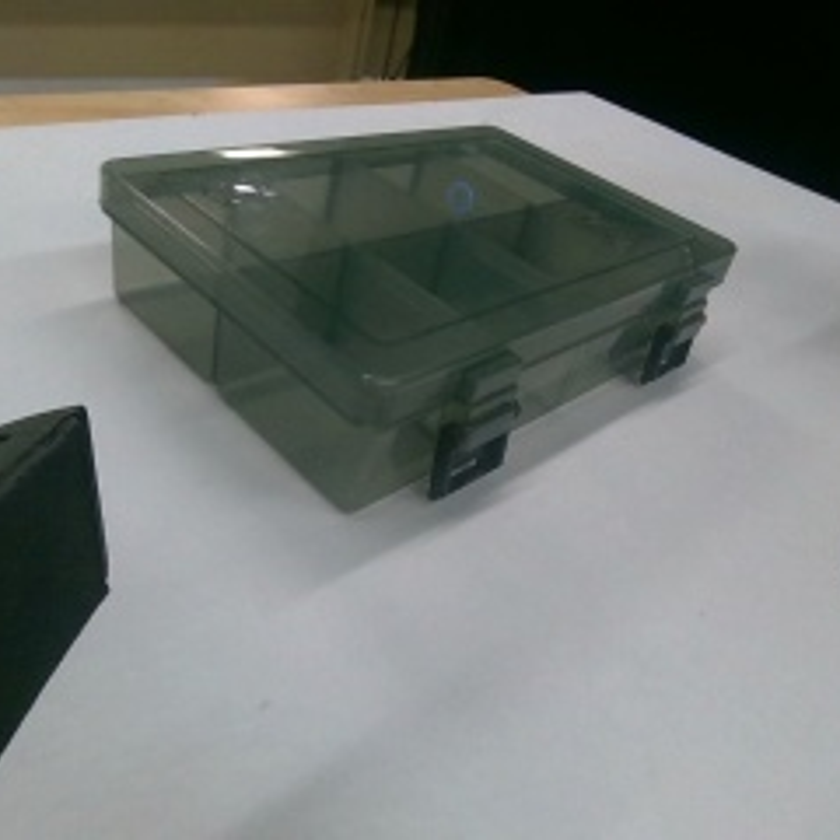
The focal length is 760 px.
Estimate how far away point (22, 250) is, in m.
0.273
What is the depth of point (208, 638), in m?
0.165
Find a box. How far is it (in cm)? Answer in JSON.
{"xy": [404, 285], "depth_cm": 21.9}
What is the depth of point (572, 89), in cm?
131.9
